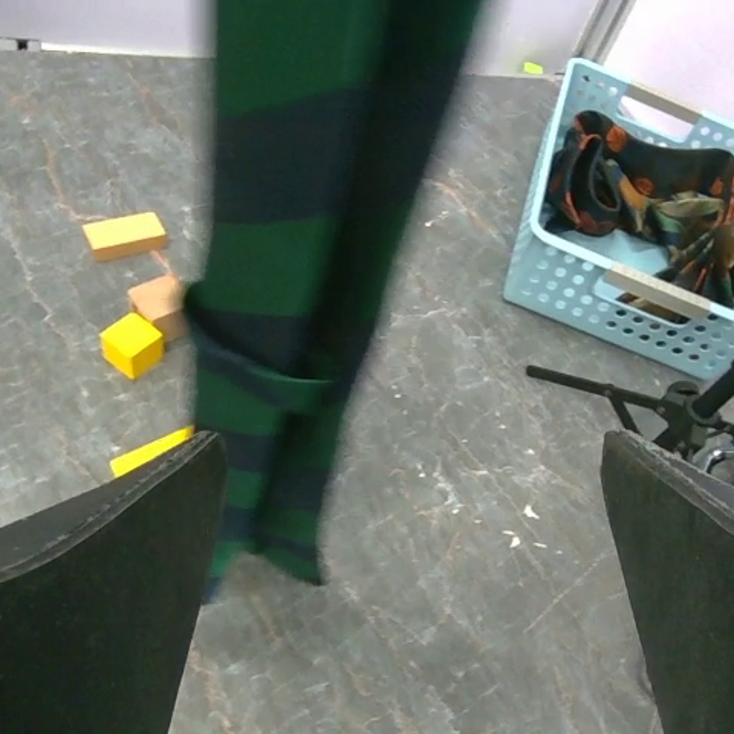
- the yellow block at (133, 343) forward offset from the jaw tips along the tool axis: 7.2 inches
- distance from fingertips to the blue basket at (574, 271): 14.7 inches
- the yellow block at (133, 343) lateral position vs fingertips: Left by 6.8 inches
